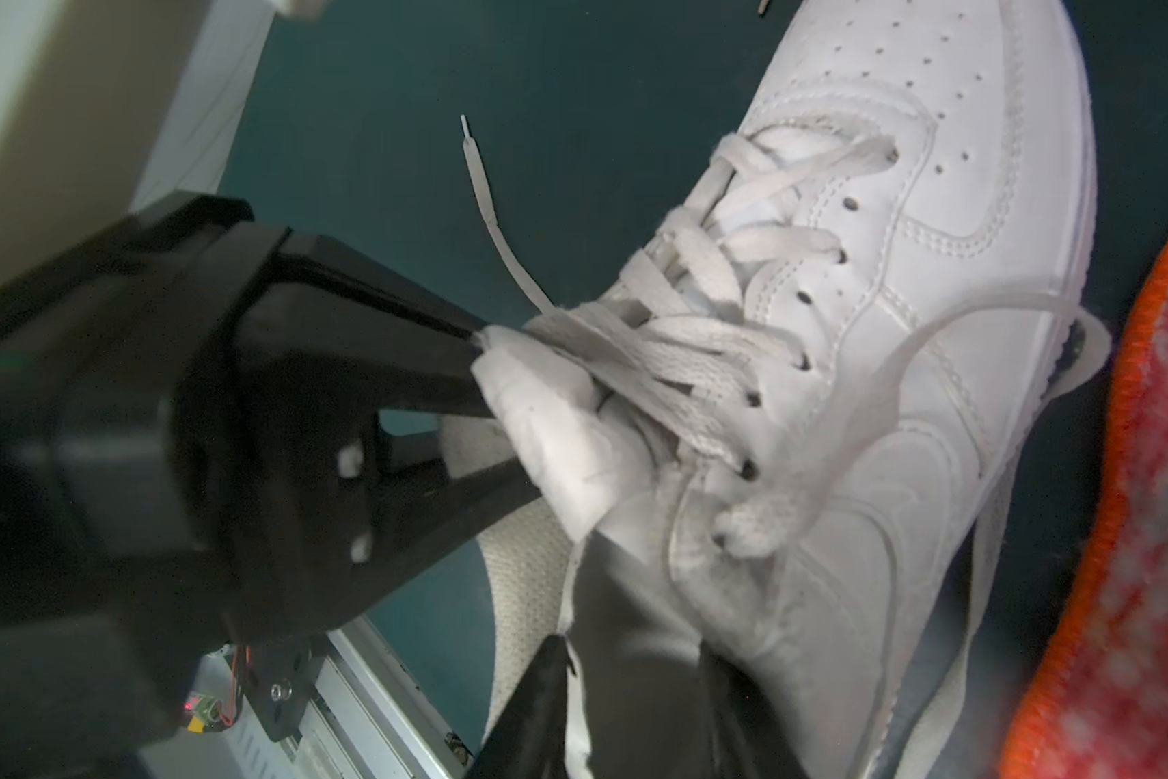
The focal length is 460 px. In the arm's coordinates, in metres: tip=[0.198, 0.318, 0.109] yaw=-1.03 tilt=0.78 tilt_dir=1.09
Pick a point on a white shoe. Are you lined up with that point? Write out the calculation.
White shoe: at (851, 292)
Spot straight below the gripper: (646, 669)
Error right in the picture ≈ 0.043 m
Error up in the picture ≈ 0.075 m
Picture right, in the arm's axes = (cos(yaw), sin(yaw)) = (cos(-1.03), sin(-1.03)) = (0.515, -0.857)
Picture up, in the arm's axes = (-sin(yaw), cos(yaw)) = (0.857, 0.515)
Move = error right × picture right + error up × picture up = 0.043 × (0.515, -0.857) + 0.075 × (0.857, 0.515) = (0.086, 0.002) m
Goal = tip + move = (0.198, 0.318) + (0.086, 0.002) = (0.284, 0.320) m
Distance to move = √(0.086² + 0.002²) = 0.086 m
Lined up (within 0.02 m)? 0.086 ≥ 0.02, so no
